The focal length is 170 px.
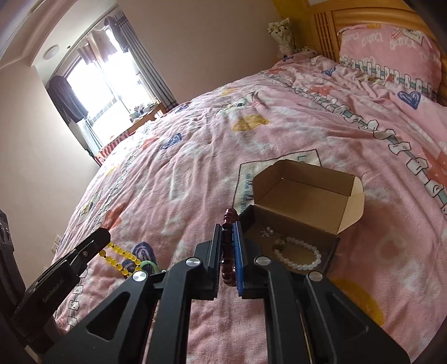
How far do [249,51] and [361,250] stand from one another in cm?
188.0

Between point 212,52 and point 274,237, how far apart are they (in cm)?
185.3

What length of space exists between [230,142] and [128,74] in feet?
8.426

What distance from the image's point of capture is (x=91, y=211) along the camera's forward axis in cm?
61.9

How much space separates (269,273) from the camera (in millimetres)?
68

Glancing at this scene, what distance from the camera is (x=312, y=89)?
0.576 metres

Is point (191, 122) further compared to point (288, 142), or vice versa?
point (191, 122)

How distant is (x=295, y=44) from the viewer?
3.648ft

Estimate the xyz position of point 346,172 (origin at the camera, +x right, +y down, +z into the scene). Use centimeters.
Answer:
(22.9, -2.3, 26.4)

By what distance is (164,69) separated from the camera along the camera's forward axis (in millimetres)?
1495

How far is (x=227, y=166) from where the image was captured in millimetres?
427

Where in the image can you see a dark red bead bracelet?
[227,249]

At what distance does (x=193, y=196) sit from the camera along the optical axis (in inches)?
15.37

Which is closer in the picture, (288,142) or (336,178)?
(336,178)

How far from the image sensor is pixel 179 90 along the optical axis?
5.509 ft

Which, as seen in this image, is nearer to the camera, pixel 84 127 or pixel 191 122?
pixel 191 122

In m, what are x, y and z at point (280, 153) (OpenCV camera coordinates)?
(0.127, -0.071, 0.377)

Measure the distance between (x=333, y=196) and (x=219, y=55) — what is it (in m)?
1.799

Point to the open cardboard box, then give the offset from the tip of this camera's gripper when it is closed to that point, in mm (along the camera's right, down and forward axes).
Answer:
(349,193), offset (211, -21, 108)

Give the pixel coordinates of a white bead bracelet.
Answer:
(300, 251)
